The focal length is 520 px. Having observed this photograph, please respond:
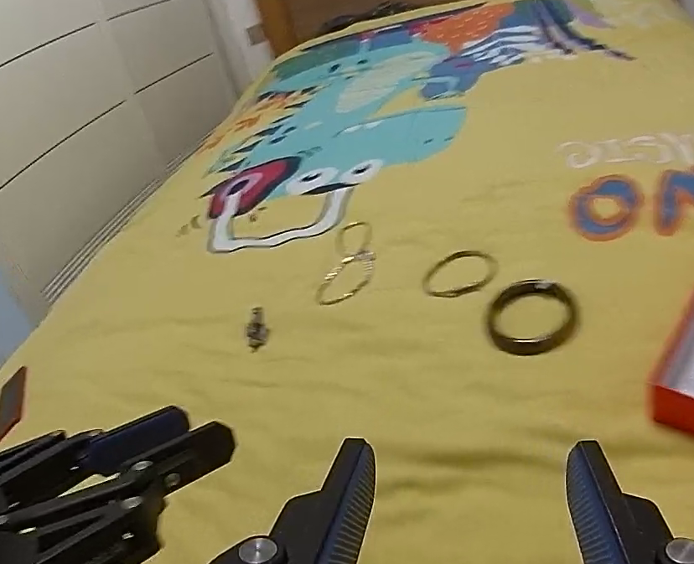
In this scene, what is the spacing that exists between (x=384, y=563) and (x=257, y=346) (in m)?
0.28

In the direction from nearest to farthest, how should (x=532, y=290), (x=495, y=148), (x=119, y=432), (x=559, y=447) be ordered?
(x=119, y=432) → (x=559, y=447) → (x=532, y=290) → (x=495, y=148)

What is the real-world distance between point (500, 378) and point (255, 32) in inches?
83.39

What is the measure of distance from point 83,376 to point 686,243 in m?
0.73

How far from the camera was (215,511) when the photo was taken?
0.38 meters

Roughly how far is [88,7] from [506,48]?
1.34 metres

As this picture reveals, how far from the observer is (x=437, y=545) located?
27.7 centimetres

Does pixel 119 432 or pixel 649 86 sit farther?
pixel 649 86

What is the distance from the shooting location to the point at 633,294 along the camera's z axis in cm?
37.6

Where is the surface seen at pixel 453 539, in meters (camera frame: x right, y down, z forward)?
(0.058, 0.153, 0.276)

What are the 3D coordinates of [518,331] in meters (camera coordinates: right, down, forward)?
(0.135, 0.039, 0.392)

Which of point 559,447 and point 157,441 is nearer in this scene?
point 157,441

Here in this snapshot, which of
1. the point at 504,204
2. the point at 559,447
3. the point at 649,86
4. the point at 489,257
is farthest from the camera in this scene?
the point at 649,86

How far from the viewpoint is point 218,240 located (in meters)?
0.77

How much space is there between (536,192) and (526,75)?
54.5 centimetres

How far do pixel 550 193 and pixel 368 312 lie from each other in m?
0.25

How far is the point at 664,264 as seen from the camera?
1.278ft

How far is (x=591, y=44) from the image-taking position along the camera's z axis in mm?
1051

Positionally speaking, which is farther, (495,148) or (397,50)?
(397,50)

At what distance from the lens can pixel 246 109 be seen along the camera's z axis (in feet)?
5.09

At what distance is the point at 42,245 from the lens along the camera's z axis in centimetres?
125.8

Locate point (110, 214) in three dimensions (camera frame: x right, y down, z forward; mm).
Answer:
(-759, -216, 1509)

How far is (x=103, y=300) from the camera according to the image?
2.637ft
